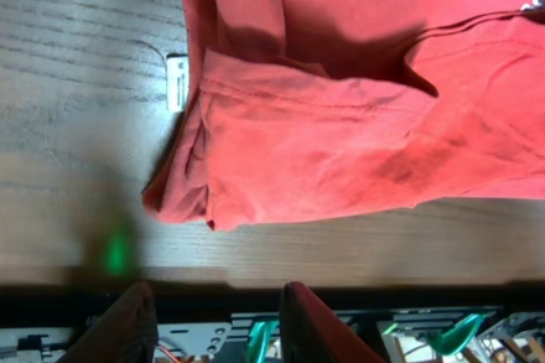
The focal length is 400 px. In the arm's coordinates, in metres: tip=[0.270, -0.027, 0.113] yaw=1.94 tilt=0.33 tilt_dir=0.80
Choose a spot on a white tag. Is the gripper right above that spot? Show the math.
White tag: at (178, 60)
Going straight down, the gripper lands at: (179, 47)
Error right in the image ≈ -0.001 m
Error up in the image ≈ -0.006 m
Image right, in the arm's axes = (cos(yaw), sin(yaw)) = (cos(1.94), sin(1.94)) = (-0.361, 0.933)
Image up, in the arm's axes = (-sin(yaw), cos(yaw)) = (-0.933, -0.361)
Move = error right × image right + error up × image up = -0.001 × (-0.361, 0.933) + (-0.006) × (-0.933, -0.361) = (0.006, 0.001) m
New position = tip + move = (0.270, -0.027) + (0.006, 0.001) = (0.276, -0.026) m
Length of the move = √(0.006² + 0.001²) = 0.006 m
Lined up (within 0.02 m)? 0.006 < 0.02, so yes
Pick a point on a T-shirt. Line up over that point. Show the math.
T-shirt: at (401, 67)
Going straight down, the gripper lands at: (179, 47)
Error right in the image ≈ 0.104 m
Error up in the image ≈ -0.007 m
Image right, in the arm's axes = (cos(yaw), sin(yaw)) = (cos(1.94), sin(1.94)) = (-0.361, 0.933)
Image up, in the arm's axes = (-sin(yaw), cos(yaw)) = (-0.933, -0.361)
Move = error right × image right + error up × image up = 0.104 × (-0.361, 0.933) + (-0.007) × (-0.933, -0.361) = (-0.031, 0.100) m
New position = tip + move = (0.270, -0.027) + (-0.031, 0.100) = (0.239, 0.073) m
Length of the move = √((-0.031)² + 0.100²) = 0.105 m
Lined up before moving (within 0.02 m)? 0.105 ≥ 0.02, so no
